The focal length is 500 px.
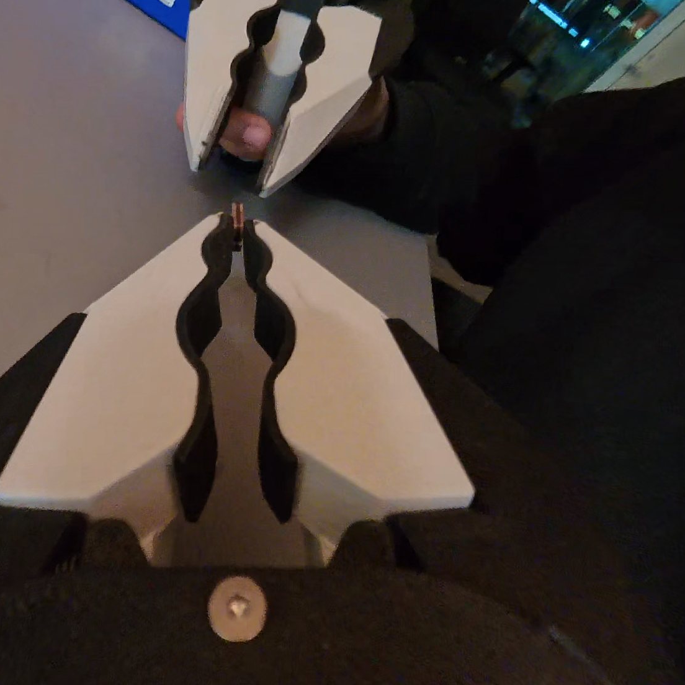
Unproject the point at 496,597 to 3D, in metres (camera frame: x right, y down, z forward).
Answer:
(0.016, 0.027, 0.064)

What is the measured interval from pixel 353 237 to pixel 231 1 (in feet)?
0.612

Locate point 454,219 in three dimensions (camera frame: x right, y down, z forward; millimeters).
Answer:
(83, -99, 401)

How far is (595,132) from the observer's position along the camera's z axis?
0.349m

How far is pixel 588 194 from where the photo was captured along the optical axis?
34.4 centimetres

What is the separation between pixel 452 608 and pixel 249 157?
228mm

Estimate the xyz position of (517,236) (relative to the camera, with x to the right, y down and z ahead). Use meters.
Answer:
(0.123, -0.083, 0.387)

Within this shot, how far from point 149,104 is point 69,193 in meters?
0.107

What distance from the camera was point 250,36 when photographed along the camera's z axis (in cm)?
15.9

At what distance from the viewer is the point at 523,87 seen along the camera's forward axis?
4308 millimetres

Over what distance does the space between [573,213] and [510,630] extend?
0.963 feet

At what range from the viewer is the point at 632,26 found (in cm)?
433.5

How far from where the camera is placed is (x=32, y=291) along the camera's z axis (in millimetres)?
163

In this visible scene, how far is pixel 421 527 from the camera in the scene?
0.069 metres

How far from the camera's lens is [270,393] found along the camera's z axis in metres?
0.080

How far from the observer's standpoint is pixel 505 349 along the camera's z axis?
0.292m
